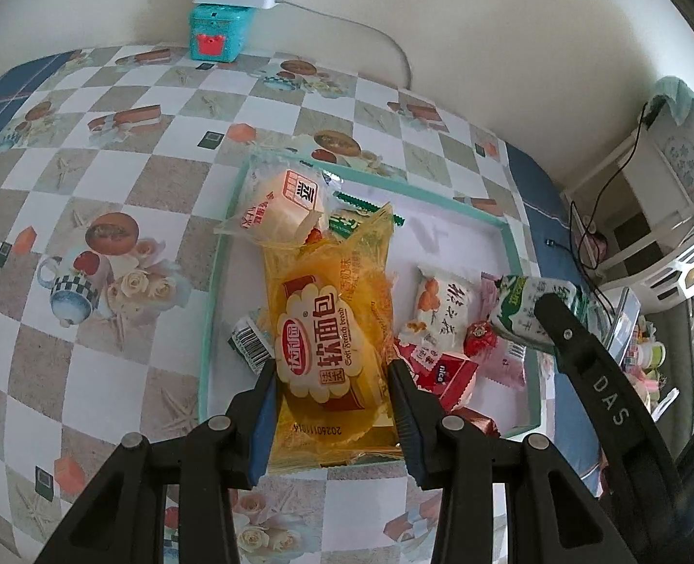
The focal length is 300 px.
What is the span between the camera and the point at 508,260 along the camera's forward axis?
12.11 inches

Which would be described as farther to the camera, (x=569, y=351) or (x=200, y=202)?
(x=200, y=202)

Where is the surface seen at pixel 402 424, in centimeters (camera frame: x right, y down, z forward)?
(1.8, 4.5, 8.7)

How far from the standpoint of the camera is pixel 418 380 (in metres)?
0.174

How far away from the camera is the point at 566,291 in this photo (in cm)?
14.2

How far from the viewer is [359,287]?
10.6 cm

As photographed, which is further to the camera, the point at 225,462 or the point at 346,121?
the point at 346,121

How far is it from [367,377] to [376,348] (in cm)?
1.3

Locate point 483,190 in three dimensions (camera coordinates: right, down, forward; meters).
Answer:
(0.190, -0.126, 0.369)

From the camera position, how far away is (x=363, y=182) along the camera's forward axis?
0.265 m

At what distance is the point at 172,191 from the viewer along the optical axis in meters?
0.216

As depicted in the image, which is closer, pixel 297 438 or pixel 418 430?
pixel 418 430

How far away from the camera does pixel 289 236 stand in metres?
0.181

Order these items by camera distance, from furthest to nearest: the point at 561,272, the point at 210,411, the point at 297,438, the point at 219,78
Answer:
the point at 561,272, the point at 219,78, the point at 210,411, the point at 297,438

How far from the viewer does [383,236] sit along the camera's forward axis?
12.1cm

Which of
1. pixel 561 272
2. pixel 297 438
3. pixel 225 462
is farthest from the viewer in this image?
pixel 561 272

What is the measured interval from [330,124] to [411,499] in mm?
384

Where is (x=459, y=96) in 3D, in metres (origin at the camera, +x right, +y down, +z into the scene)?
(0.200, -0.323, 0.420)

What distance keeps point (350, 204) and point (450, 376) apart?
158 mm

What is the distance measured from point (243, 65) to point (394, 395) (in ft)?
1.428

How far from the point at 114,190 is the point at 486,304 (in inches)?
14.25

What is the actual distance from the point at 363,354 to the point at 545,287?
0.135m

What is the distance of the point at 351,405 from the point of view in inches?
3.66
